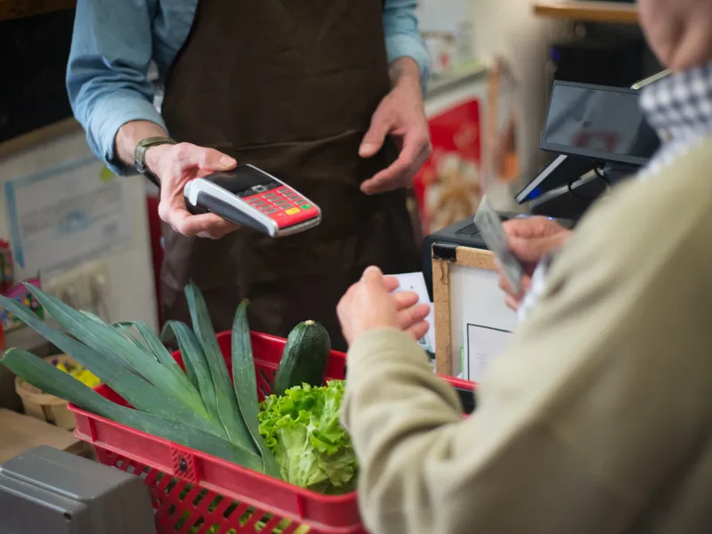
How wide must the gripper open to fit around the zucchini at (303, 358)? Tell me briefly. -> Just about 5 centimetres.
